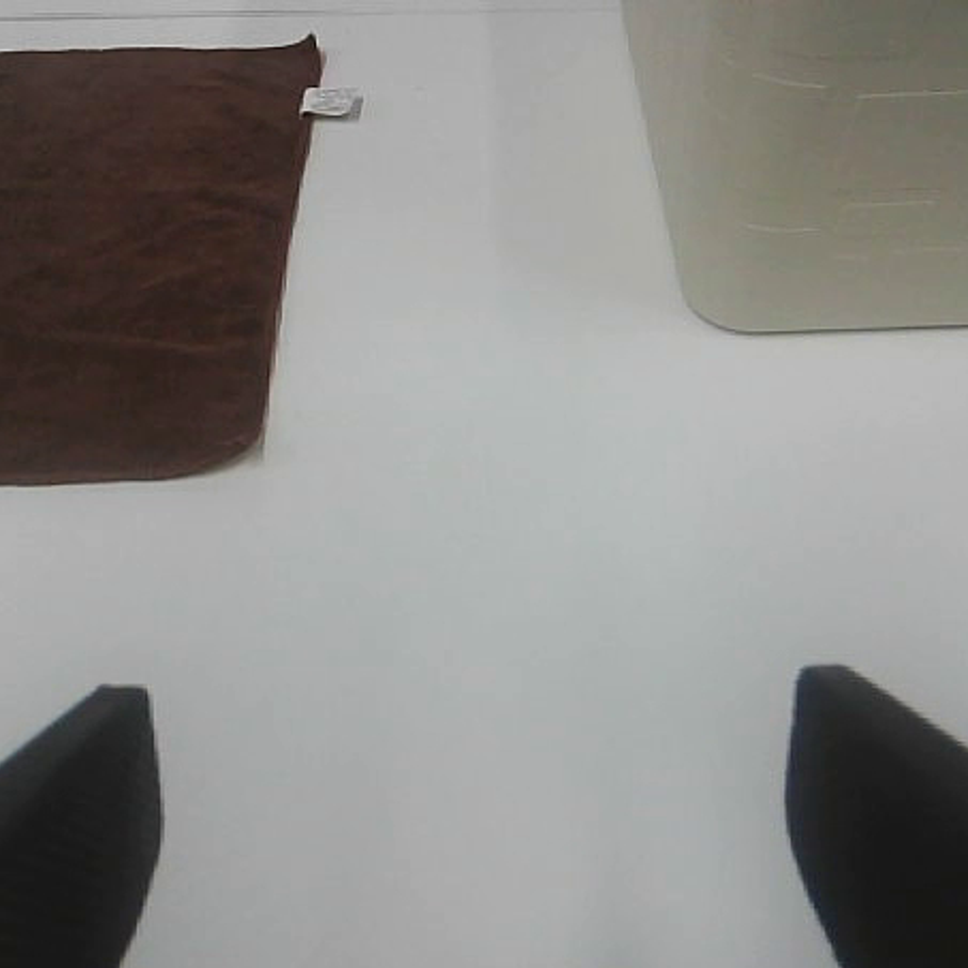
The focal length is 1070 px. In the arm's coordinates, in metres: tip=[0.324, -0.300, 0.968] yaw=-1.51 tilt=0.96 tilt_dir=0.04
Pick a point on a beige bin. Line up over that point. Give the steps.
Beige bin: at (892, 172)
Going straight down, the gripper lands: below the image
Gap right in the image ≈ 0.176 m
Gap up in the image ≈ 0.288 m
Image right, in the arm's axes = (cos(yaw), sin(yaw)) = (cos(-1.51), sin(-1.51)) = (0.061, -0.998)
Image up, in the arm's axes = (-sin(yaw), cos(yaw)) = (0.998, 0.061)
Move = gap right × image right + gap up × image up = 0.176 × (0.061, -0.998) + 0.288 × (0.998, 0.061) = (0.298, -0.158) m
New position = tip + move = (0.324, -0.300) + (0.298, -0.158) = (0.622, -0.458) m
Distance to move = √(0.298² + (-0.158)²) = 0.337 m
Already lined up (within 0.02 m)? 0.337 ≥ 0.02, so no
